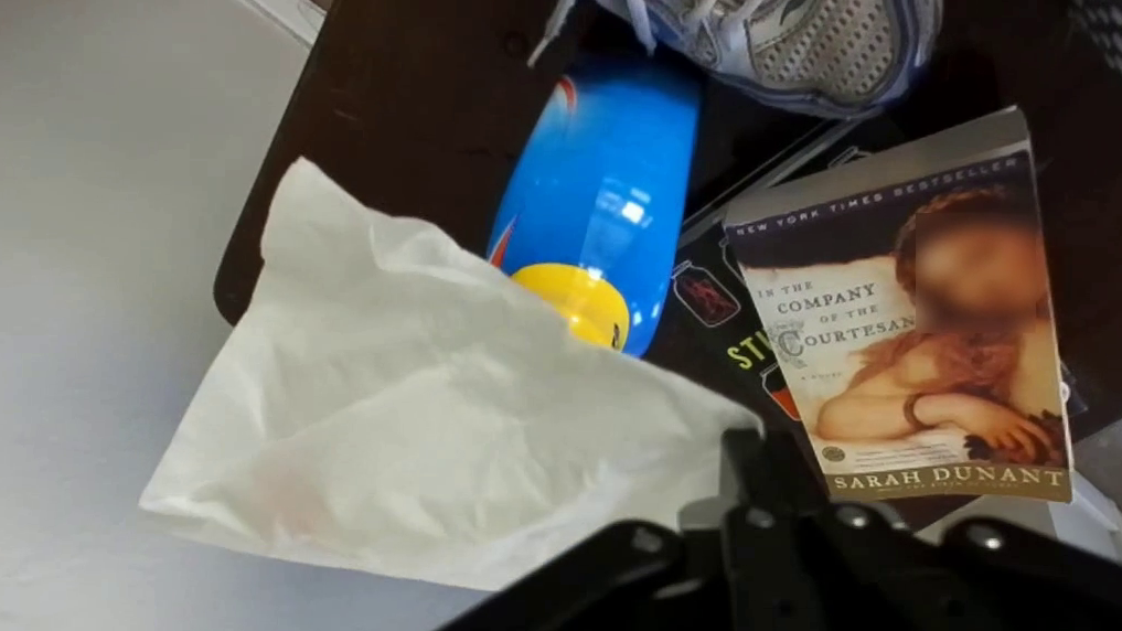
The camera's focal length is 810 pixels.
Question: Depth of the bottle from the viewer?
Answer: ~12.1 in

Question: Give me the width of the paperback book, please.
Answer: ~5.2 in

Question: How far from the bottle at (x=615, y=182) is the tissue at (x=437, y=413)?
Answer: ~5.7 in

